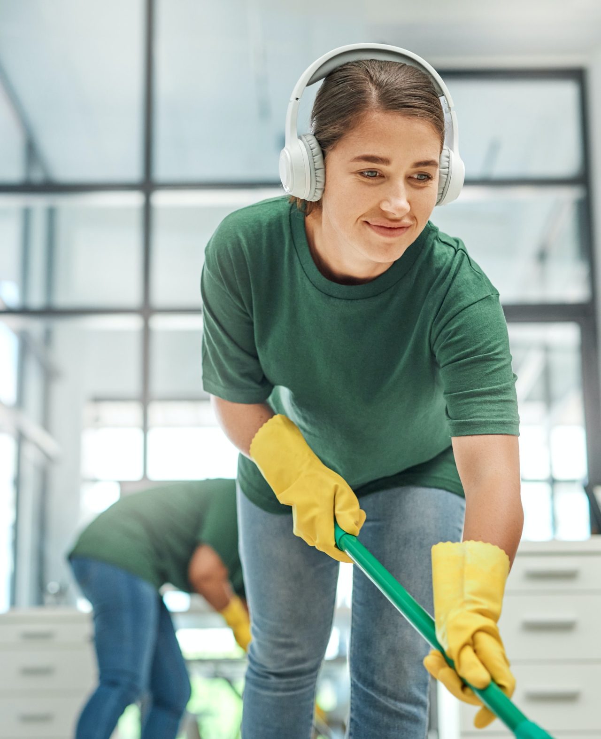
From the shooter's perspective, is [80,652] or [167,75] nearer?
[80,652]

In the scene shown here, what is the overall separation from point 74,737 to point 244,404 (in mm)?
1264

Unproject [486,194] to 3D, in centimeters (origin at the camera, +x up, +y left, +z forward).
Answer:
(80, -86, 401)

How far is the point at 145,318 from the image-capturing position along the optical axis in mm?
3928

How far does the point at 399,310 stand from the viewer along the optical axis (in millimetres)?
1030

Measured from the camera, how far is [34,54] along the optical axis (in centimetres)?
425

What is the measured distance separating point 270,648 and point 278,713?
0.08 metres

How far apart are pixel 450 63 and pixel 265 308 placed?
11.2 feet

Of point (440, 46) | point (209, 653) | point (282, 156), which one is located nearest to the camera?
point (282, 156)

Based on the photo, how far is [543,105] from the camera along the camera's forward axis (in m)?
4.16

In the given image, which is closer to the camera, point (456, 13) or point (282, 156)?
point (282, 156)

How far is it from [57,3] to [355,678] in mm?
3882

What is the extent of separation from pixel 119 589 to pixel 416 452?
1.26 meters

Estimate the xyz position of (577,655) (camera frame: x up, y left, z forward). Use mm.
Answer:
(-781, -757, 2375)

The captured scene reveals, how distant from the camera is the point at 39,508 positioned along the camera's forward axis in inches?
168

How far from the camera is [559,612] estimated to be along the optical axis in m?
2.42

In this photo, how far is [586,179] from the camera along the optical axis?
402cm

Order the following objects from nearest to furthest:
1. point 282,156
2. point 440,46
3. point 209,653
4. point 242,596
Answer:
point 282,156 → point 242,596 → point 209,653 → point 440,46

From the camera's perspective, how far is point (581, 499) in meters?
3.73

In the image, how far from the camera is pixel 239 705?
288 centimetres

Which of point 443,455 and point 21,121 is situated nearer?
point 443,455

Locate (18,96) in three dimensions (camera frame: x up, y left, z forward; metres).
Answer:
(1.36, 1.40, 4.33)

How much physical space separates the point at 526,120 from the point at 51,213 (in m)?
2.35
